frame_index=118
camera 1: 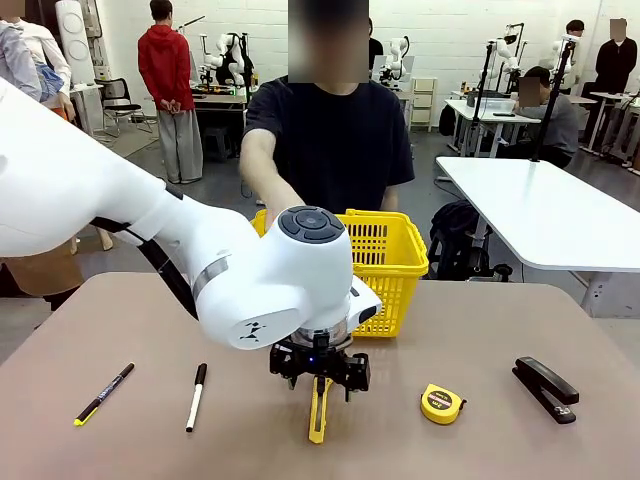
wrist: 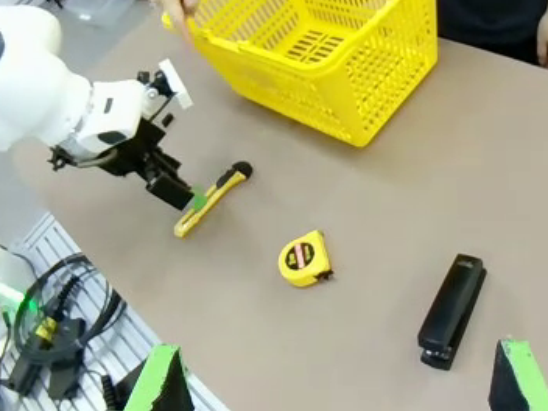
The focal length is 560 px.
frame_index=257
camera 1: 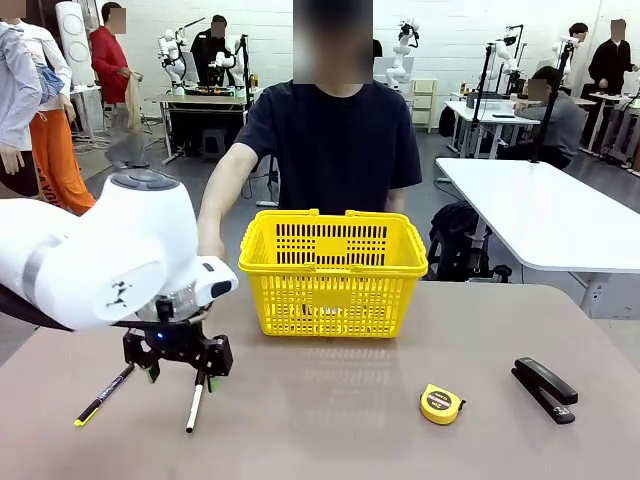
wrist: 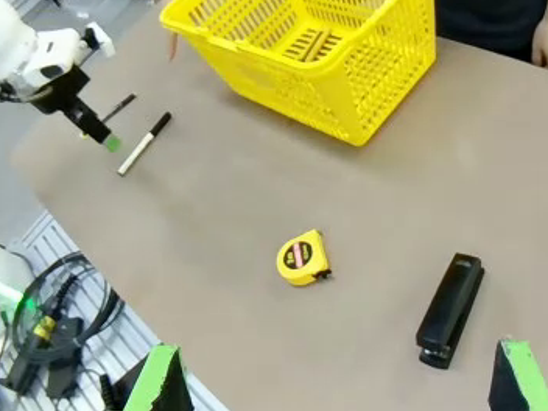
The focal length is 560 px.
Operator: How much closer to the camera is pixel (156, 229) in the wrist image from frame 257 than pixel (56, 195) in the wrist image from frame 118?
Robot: 6.4 in.
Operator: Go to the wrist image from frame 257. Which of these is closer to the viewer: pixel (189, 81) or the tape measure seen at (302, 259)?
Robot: The tape measure seen at (302, 259).
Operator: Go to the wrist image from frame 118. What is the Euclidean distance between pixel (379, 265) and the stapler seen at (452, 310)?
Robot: Approx. 4.9 in.
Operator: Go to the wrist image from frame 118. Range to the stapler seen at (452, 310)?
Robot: Approx. 21.2 in.
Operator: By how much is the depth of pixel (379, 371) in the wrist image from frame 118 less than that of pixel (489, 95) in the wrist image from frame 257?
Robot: 5.4 in.
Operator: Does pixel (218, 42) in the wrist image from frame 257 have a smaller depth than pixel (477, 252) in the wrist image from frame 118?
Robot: No.
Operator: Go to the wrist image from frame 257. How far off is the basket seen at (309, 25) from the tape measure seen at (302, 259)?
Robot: Approx. 18.2 in.
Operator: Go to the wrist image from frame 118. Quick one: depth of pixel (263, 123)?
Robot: Approx. 34.0 in.
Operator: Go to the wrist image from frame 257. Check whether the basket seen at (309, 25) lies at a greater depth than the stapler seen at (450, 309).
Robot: Yes.
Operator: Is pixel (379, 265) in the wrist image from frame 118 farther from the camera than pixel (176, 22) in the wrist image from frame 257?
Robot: No.
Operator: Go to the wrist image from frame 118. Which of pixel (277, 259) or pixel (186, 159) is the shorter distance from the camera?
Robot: Pixel (277, 259).
